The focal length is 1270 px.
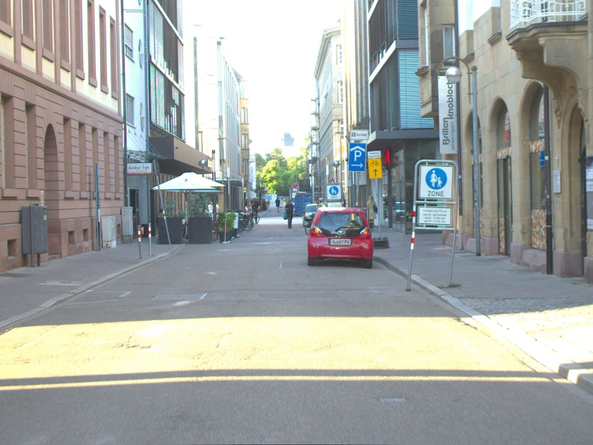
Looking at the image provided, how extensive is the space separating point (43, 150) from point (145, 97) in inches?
882

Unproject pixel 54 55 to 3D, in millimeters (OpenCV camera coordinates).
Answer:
(-6430, -4423, 33686)

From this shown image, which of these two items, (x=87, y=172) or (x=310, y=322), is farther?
(x=87, y=172)

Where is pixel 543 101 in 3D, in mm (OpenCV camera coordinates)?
(5044, -2462, 26004)

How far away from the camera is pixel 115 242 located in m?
43.6

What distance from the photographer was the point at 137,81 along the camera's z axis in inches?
2044

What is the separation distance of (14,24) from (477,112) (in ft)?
41.3

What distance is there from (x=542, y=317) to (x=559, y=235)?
865 cm

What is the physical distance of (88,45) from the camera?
40498 millimetres

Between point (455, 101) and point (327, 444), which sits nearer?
point (327, 444)

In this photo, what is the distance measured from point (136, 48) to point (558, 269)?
3143 cm

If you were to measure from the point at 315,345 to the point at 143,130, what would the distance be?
4047cm

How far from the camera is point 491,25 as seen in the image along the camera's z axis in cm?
3167

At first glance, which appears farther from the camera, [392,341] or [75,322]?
[75,322]

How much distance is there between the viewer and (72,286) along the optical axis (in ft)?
81.3

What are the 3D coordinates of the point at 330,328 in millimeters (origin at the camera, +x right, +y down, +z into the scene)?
(416, 1318, 15863)

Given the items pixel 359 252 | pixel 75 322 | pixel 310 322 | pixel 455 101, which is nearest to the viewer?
pixel 310 322

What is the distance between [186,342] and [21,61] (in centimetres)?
1631

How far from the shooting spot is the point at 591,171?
73.5 ft

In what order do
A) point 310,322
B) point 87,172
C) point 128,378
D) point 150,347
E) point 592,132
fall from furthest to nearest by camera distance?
point 87,172
point 592,132
point 310,322
point 150,347
point 128,378

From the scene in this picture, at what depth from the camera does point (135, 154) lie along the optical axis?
50.4 m

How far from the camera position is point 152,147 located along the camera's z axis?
56.7m

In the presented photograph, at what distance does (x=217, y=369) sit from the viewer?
1214 cm
